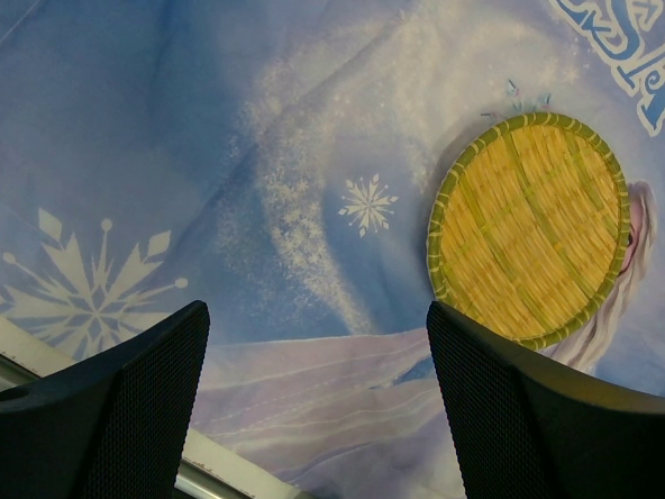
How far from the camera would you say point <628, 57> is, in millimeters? The camera is 347 mm from point <628, 57>.
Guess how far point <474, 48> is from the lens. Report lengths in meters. It's about 0.31 m away.
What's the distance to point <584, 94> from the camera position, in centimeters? Somewhere near 34 cm.
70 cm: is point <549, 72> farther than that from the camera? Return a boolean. False
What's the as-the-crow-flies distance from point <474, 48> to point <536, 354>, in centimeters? Looks like 27 cm.
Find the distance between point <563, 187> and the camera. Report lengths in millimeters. About 337 mm from the camera.
